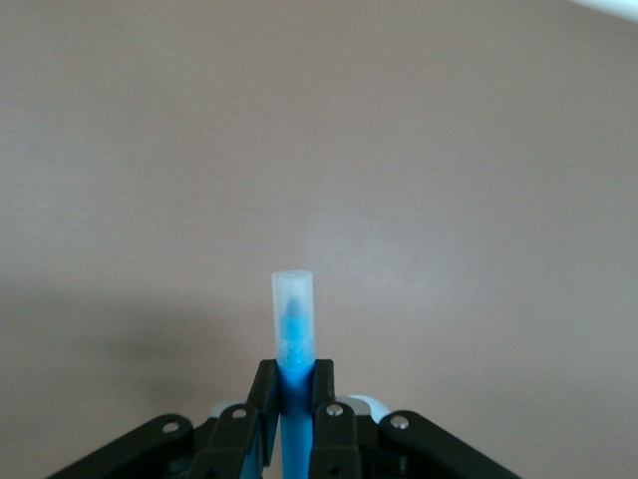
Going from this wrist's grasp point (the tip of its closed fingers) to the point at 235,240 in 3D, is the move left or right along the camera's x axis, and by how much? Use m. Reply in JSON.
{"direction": "left", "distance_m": 0.067}

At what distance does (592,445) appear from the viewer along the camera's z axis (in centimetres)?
37.1

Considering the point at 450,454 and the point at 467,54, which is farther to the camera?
the point at 467,54

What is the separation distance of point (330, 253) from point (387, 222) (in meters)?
0.063

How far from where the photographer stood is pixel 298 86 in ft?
1.230

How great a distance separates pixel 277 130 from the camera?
36.8 centimetres

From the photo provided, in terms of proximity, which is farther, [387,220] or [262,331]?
[387,220]

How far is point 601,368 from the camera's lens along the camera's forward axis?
14.98 inches

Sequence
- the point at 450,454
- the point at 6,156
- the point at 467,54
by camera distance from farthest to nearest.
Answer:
the point at 467,54 → the point at 6,156 → the point at 450,454

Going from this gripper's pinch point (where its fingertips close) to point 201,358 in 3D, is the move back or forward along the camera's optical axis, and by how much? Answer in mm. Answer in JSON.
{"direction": "forward", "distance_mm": 175}

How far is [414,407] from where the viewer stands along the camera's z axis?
0.355 meters

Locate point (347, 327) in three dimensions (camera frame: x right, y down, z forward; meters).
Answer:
(0.024, 0.080, 0.356)

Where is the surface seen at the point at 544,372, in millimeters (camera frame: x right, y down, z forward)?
(218, 128, 373)

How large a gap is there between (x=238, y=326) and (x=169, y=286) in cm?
7.1

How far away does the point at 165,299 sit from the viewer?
34.0 centimetres

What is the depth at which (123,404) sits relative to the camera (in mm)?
327

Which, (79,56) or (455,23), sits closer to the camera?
(79,56)

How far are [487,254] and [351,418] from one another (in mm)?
310

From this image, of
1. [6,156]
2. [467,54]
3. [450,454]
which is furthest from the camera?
[467,54]

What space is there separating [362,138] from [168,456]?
1.072ft

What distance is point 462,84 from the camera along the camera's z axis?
1.298 feet

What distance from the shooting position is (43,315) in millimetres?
327

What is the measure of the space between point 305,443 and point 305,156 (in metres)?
0.271

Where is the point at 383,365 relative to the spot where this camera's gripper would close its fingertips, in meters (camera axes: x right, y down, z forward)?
(0.068, 0.055, 0.192)

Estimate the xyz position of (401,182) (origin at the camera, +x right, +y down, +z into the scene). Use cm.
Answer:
(7.8, -5.7, 37.7)

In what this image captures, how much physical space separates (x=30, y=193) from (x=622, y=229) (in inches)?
22.65

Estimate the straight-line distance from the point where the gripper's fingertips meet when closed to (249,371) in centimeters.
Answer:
19.4
